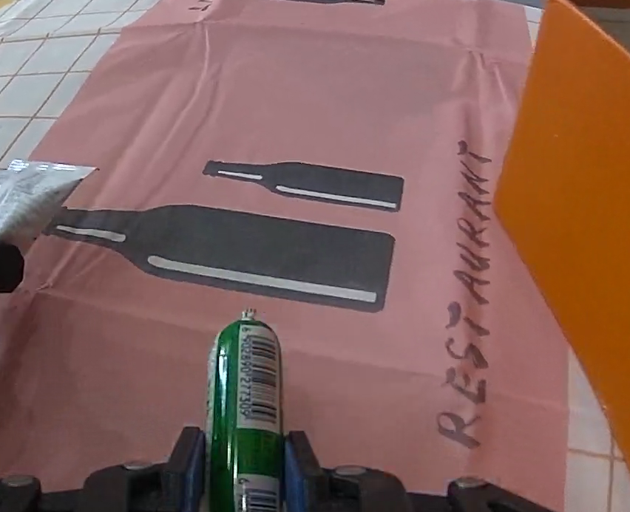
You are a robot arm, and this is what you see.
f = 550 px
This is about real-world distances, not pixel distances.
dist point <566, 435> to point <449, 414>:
5.0 centimetres
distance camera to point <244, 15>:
38.2 centimetres
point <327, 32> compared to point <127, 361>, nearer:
point <127, 361>
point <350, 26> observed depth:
37.1 centimetres
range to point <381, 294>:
23.0 centimetres
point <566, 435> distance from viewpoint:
19.2 centimetres
